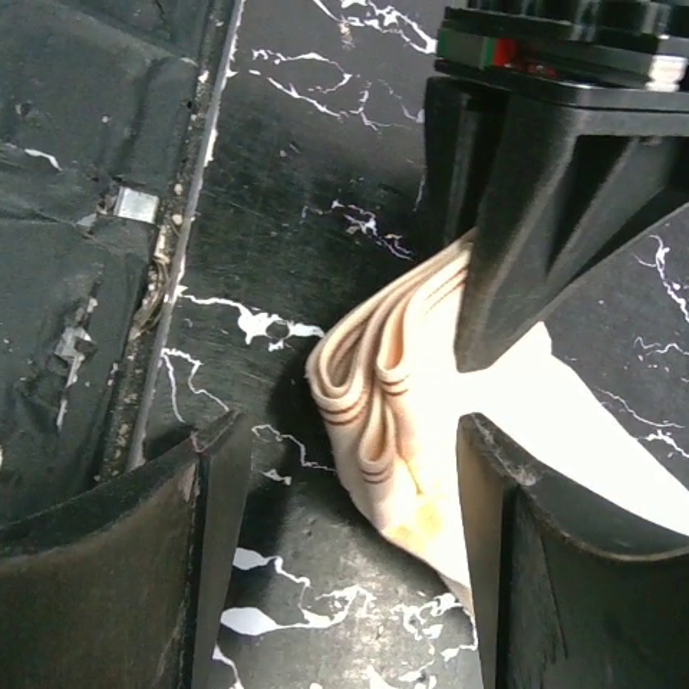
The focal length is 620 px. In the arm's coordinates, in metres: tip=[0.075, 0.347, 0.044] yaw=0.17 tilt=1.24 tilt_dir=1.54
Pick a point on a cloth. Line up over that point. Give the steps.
Cloth: at (392, 391)
Where the gripper would land: (299, 444)
Gap right in the picture ≈ 0.013 m
Gap up in the picture ≈ 0.010 m
Picture right, in the arm's axes = (cos(yaw), sin(yaw)) = (cos(0.17), sin(0.17)) = (0.986, 0.169)
Picture up, in the arm's axes = (-sin(yaw), cos(yaw)) = (-0.169, 0.986)
Move = gap right × picture right + gap up × picture up = 0.013 × (0.986, 0.169) + 0.010 × (-0.169, 0.986) = (0.011, 0.012) m
Goal = tip + move = (0.075, 0.347) + (0.011, 0.012) = (0.086, 0.359) m
Length of the move = √(0.011² + 0.012²) = 0.016 m
Lined up already (within 0.02 m)? 0.016 < 0.02, so yes
